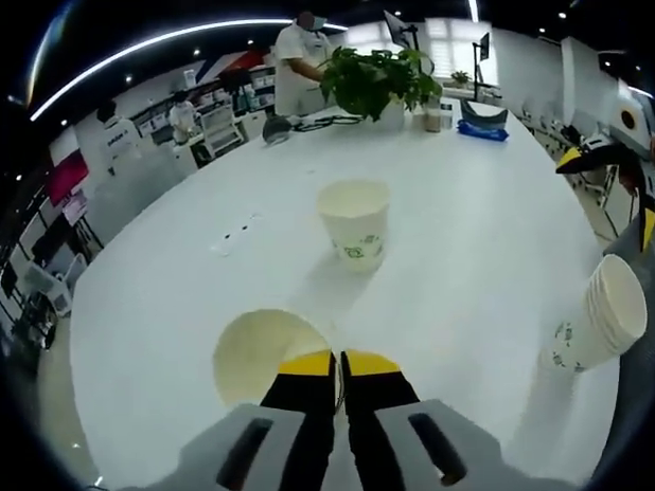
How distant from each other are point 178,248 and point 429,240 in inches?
17.00

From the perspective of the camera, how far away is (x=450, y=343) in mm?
163

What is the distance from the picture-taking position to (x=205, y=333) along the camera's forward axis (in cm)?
21.8

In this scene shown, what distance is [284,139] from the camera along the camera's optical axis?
30.46 inches

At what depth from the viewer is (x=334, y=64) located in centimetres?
51.2

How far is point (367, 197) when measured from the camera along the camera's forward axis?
0.21m

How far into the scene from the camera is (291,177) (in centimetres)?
47.7

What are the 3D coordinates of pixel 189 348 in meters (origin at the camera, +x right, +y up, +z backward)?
(-0.162, -0.120, -0.205)

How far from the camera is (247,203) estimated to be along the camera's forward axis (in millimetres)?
427

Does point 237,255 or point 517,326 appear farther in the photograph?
point 237,255

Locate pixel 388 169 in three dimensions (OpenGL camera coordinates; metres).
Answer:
(0.122, 0.154, -0.424)

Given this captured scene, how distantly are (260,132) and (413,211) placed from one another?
307.1cm

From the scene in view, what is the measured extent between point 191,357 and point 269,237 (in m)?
0.20

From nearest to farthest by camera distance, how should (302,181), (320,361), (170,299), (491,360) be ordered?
(320,361)
(491,360)
(170,299)
(302,181)

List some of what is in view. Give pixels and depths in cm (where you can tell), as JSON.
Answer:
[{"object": "single cup", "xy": [356, 221], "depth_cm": 19.1}, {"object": "white table", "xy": [182, 298], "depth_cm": 26.6}, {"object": "paper cup", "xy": [263, 355]}, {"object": "potted plant", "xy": [378, 83], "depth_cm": 48.5}]

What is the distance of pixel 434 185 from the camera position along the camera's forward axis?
0.35m

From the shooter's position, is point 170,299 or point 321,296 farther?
point 170,299

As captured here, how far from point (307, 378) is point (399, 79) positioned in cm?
70.6
